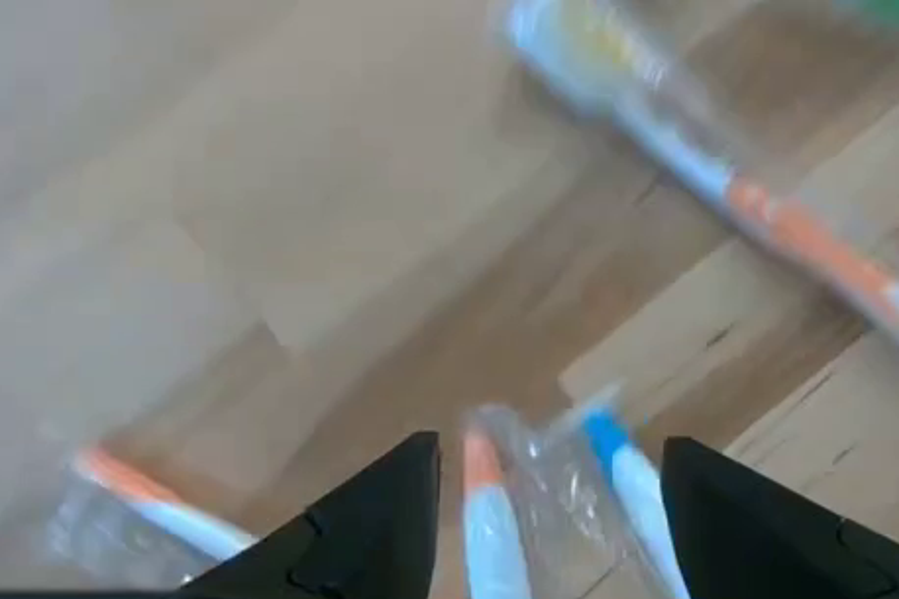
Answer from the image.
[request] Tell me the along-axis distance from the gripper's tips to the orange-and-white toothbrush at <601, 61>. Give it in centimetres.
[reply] About 7.1cm.
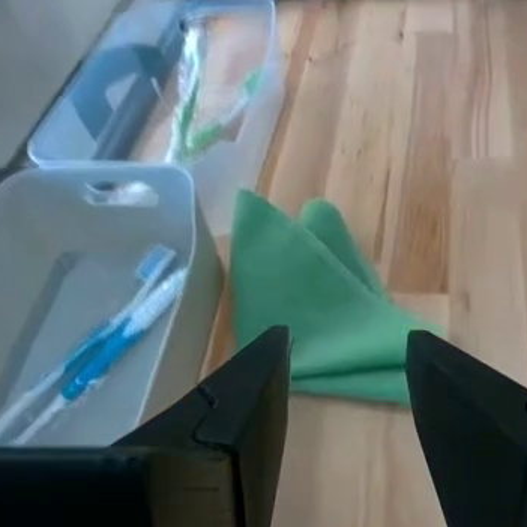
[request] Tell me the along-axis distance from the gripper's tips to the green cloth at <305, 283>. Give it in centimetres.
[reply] About 18.6cm.
